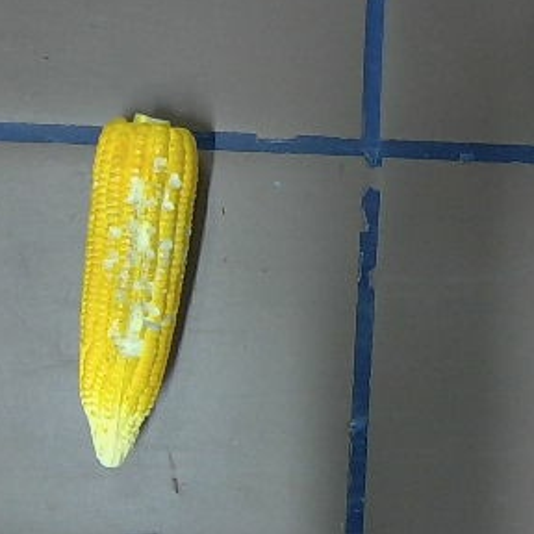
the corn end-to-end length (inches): 7.2
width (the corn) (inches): 1.9
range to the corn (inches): 16.6
